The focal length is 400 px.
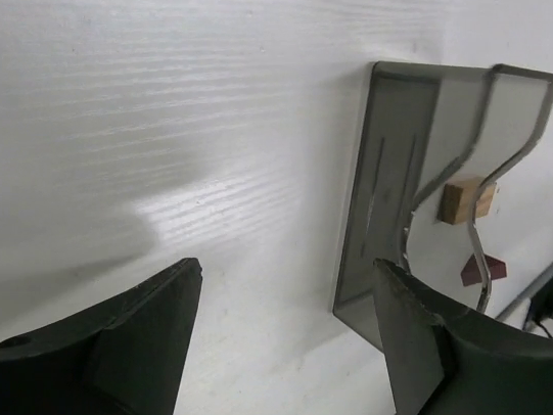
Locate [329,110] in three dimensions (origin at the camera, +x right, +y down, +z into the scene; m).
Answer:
(0.026, -0.047, 0.194)

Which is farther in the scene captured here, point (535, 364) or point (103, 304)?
point (103, 304)

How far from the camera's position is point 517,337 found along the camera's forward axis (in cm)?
7.1

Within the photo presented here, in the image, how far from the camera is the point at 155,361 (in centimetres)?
10.4

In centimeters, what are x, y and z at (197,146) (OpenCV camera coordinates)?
(-3.0, -2.3, 15.6)

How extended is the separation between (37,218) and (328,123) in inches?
5.07

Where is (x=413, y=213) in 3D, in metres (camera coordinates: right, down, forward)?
(0.096, 0.004, 0.275)

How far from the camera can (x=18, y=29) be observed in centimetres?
11.2

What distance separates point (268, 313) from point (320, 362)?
7.7 cm

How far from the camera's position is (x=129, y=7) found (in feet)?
0.414

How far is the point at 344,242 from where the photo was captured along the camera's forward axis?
0.773 feet

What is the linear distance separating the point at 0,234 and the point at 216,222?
0.075 meters

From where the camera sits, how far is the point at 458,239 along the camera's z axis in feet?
1.130

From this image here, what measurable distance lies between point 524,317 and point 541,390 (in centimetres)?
67.8

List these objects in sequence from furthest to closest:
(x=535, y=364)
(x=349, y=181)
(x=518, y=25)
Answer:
(x=518, y=25) → (x=349, y=181) → (x=535, y=364)

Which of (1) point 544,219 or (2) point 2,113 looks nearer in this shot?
(2) point 2,113

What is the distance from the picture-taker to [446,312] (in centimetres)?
8.8

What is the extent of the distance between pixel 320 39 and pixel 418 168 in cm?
12.2

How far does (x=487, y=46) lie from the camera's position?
0.267 metres

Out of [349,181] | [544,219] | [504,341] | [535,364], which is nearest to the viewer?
[535,364]

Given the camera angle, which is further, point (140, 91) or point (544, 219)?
point (544, 219)

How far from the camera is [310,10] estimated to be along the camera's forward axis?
16.8 centimetres

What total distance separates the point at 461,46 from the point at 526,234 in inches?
12.72
